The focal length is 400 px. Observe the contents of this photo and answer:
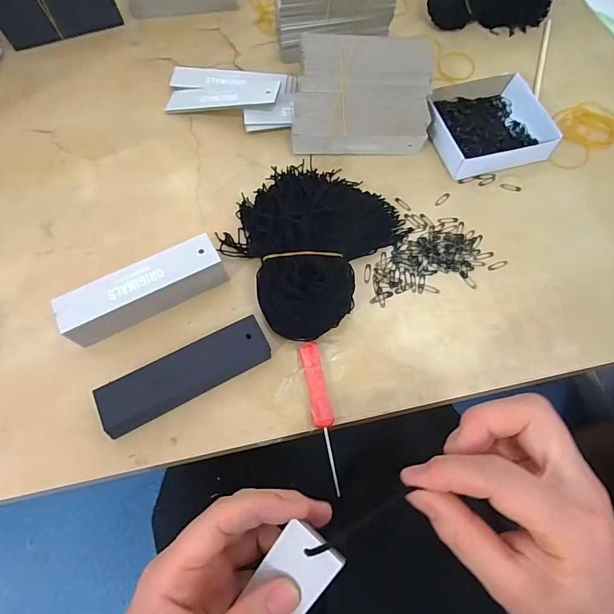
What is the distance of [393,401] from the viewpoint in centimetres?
30.3

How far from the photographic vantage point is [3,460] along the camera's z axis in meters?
0.28

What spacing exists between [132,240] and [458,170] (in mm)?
315

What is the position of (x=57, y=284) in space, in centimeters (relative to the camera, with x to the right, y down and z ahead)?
(-21.5, -1.9, 34.5)

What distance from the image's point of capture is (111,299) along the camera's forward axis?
0.992ft

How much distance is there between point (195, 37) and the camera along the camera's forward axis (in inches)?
19.22

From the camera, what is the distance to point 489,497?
18.2 cm

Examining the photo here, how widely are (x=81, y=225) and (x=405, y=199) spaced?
30.6 cm

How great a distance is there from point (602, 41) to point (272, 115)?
41.5 cm

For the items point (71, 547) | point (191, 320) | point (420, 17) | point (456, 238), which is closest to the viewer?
point (191, 320)

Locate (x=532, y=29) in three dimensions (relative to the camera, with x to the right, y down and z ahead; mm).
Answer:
(280, -344, 497)

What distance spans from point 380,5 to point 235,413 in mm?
441

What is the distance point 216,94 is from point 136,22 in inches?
7.35

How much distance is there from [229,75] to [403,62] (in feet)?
0.62

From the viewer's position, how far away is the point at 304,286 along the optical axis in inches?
11.61

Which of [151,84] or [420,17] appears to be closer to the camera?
[151,84]

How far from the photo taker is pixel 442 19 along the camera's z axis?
49.5 centimetres

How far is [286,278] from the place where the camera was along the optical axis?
29.7 centimetres

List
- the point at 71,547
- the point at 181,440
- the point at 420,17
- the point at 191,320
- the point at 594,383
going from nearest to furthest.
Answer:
the point at 181,440
the point at 191,320
the point at 420,17
the point at 71,547
the point at 594,383

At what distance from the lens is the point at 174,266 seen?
31.5cm

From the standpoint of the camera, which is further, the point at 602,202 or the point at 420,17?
the point at 420,17

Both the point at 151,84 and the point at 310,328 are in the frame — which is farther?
the point at 151,84

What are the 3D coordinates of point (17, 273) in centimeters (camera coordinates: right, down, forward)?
(-25.1, -2.9, 34.8)
